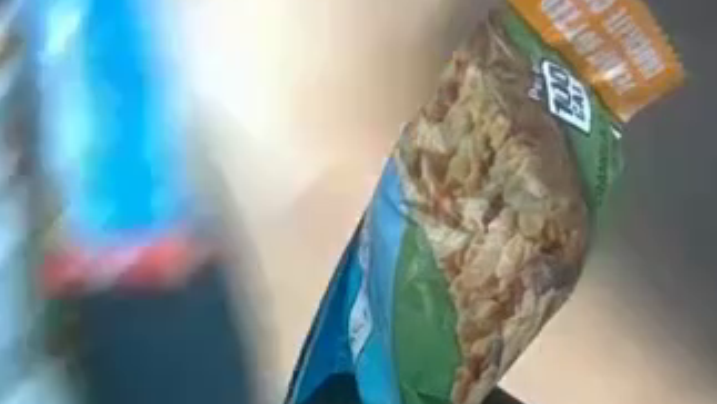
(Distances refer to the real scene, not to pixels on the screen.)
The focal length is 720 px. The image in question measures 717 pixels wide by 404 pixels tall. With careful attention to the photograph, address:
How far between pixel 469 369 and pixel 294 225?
0.137 metres

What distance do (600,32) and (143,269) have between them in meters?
0.143

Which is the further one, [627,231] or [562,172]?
[627,231]

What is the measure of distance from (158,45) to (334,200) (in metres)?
0.068

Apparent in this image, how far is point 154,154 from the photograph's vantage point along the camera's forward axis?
0.189 m

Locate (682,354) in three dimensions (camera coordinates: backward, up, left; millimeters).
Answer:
(-252, -53, -113)

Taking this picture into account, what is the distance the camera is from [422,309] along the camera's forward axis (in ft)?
0.286

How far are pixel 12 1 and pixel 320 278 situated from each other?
0.371ft

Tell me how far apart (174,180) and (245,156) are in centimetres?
2.9

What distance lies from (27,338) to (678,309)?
0.208 m

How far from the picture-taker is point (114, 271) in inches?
7.64

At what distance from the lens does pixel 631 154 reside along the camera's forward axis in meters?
0.246

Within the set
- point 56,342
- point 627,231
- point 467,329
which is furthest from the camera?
point 627,231

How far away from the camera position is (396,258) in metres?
0.090

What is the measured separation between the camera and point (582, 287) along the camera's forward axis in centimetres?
24.2

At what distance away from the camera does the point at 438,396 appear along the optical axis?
0.281 feet

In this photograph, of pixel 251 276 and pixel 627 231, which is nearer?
pixel 251 276

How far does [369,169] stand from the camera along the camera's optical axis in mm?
224

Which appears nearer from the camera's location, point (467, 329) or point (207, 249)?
point (467, 329)

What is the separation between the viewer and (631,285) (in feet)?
0.808

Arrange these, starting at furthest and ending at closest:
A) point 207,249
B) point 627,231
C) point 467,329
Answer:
point 627,231, point 207,249, point 467,329

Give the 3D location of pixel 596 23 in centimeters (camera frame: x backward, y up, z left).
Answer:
(-9.3, 2.2, -2.9)

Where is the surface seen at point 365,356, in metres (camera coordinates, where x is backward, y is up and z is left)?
(-0.091, -0.020, -0.001)
